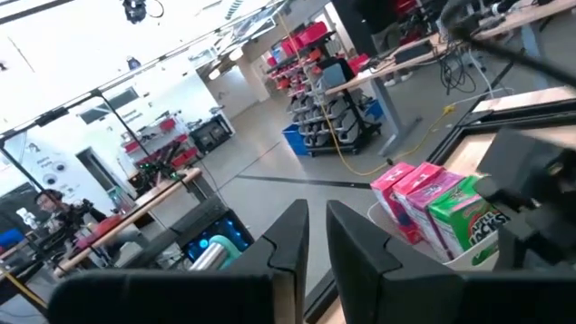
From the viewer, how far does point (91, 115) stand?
4063 mm

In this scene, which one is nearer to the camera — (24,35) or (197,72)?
(24,35)

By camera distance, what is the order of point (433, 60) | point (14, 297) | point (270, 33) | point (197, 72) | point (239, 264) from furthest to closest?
point (270, 33) > point (197, 72) > point (14, 297) > point (433, 60) > point (239, 264)

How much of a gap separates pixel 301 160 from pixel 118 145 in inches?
103.96

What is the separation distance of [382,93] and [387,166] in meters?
0.77

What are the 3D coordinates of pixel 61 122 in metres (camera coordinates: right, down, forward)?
(-3.004, -0.516, 3.882)

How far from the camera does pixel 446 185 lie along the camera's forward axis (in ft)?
1.29

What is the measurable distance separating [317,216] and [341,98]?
1347mm

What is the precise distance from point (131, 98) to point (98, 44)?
816mm

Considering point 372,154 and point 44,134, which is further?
point 44,134

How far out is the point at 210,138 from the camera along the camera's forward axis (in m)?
4.93

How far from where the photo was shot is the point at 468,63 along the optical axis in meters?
3.14

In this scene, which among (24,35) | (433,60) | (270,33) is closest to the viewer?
(433,60)

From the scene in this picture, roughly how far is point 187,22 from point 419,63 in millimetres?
4011

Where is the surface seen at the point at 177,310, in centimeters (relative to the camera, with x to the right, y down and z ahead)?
(-1.3, 1.8, 3.5)

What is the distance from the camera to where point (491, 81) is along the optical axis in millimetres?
2847

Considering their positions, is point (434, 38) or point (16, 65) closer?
point (434, 38)

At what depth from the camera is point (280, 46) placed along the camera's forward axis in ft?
10.54

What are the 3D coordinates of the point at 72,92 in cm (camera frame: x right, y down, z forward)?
(-291.0, -94.1, 395.3)

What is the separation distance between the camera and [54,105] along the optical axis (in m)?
3.81

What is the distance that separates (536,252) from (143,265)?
2413mm

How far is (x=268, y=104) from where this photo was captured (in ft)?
17.39

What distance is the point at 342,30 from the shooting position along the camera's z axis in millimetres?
5249
